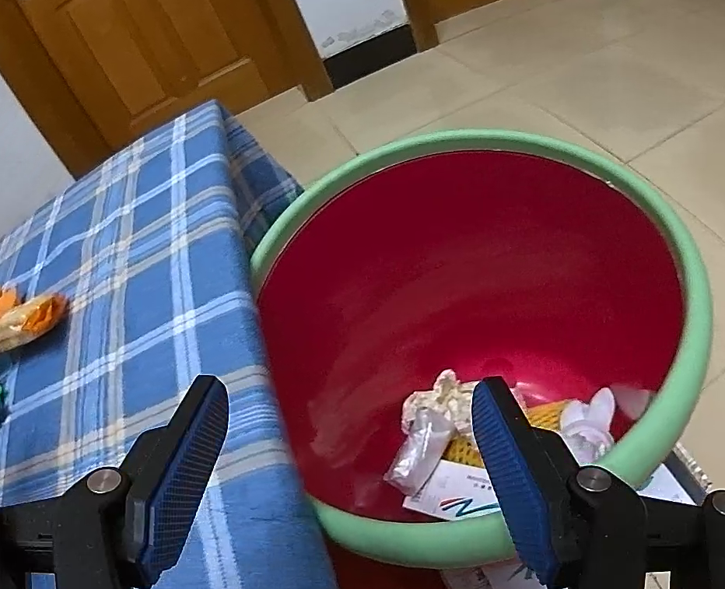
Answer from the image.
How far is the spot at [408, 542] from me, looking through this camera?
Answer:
The spot at [408, 542] has a depth from the camera of 14.6 centimetres.
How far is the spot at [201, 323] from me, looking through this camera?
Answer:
The spot at [201, 323] has a depth from the camera of 22.4 centimetres.
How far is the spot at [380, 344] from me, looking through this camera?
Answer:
The spot at [380, 344] has a depth from the camera of 37.5 centimetres.
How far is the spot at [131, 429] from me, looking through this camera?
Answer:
The spot at [131, 429] has a depth from the camera of 19.8 centimetres.
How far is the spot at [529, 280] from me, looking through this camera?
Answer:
The spot at [529, 280] has a depth from the camera of 33.4 centimetres.
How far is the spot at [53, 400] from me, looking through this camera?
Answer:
The spot at [53, 400] has a depth from the camera of 22.8 centimetres.
